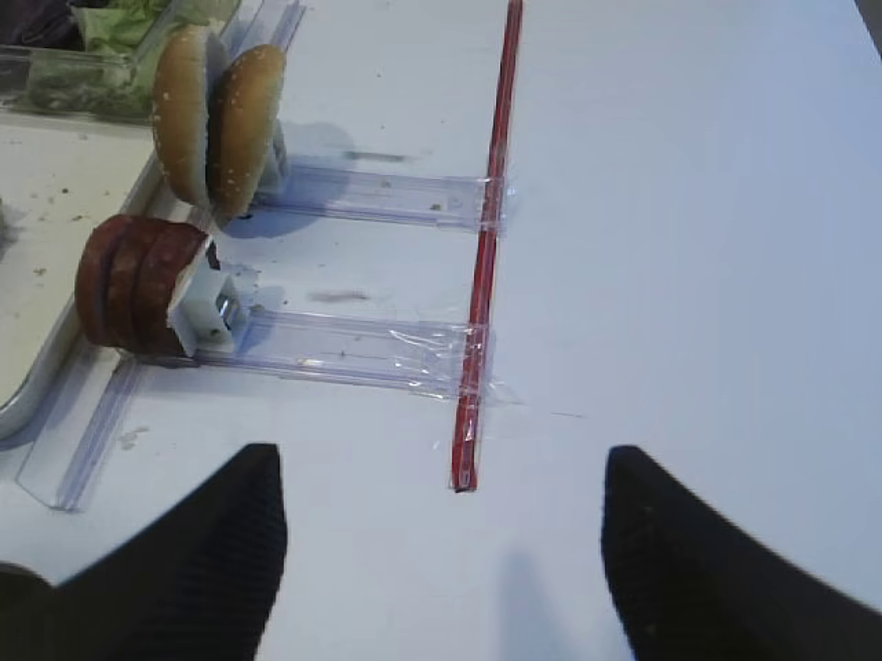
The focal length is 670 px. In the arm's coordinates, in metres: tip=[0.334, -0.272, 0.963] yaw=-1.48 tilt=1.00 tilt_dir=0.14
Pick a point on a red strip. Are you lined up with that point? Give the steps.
Red strip: pixel (463, 467)
Spot straight below the gripper: (473, 652)
Error right in the picture ≈ -0.002 m
Error up in the picture ≈ 0.074 m
Picture right, in the arm's axes = (cos(yaw), sin(yaw)) = (cos(-1.48), sin(-1.48)) = (0.091, -0.996)
Picture up, in the arm's axes = (-sin(yaw), cos(yaw)) = (0.996, 0.091)
Move = error right × picture right + error up × picture up = -0.002 × (0.091, -0.996) + 0.074 × (0.996, 0.091) = (0.074, 0.009) m
Target = tip + move = (0.334, -0.272) + (0.074, 0.009) = (0.408, -0.263) m
Length of the move = √(0.074² + 0.009²) = 0.075 m
Lined up (within 0.02 m)? 0.075 ≥ 0.02, so no
